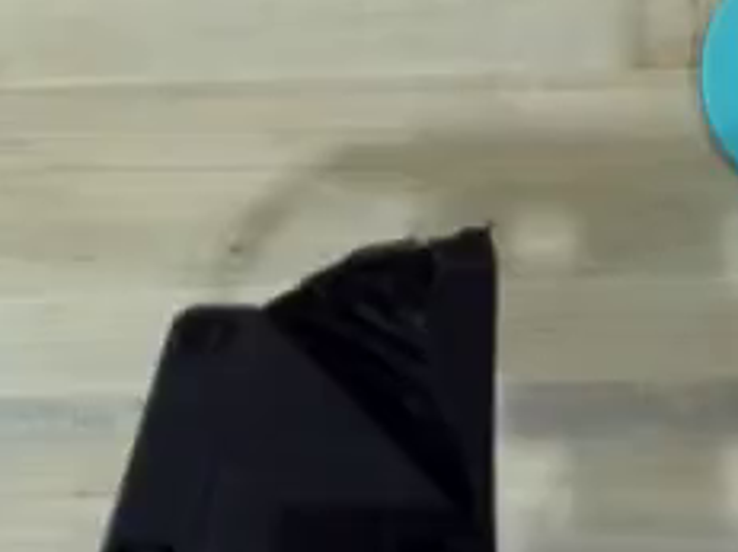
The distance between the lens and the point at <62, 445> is 53.9 cm.
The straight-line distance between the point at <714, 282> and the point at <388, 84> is 16.8 cm.
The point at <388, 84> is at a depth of 51.3 cm.
